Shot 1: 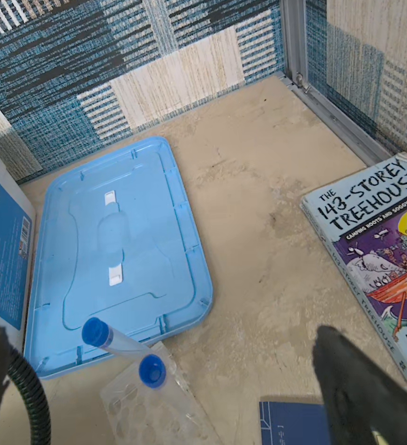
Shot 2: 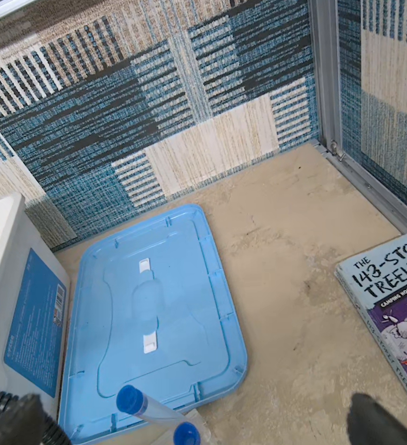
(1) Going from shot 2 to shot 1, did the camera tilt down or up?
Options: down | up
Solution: down
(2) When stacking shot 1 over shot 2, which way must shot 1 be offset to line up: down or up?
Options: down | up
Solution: down
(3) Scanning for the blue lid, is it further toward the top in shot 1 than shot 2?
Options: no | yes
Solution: yes
